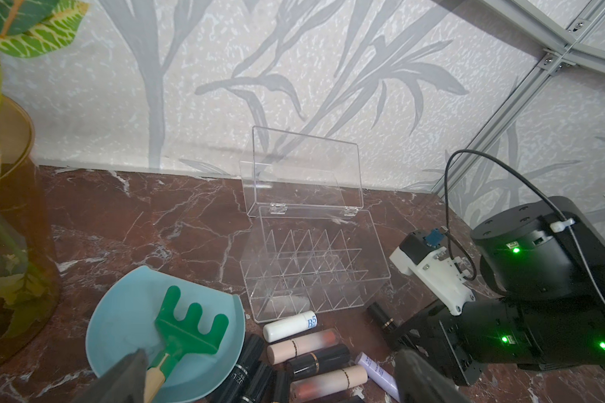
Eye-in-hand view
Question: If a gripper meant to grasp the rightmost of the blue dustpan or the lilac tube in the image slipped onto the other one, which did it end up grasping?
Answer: the blue dustpan

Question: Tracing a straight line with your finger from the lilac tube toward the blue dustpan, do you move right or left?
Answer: left

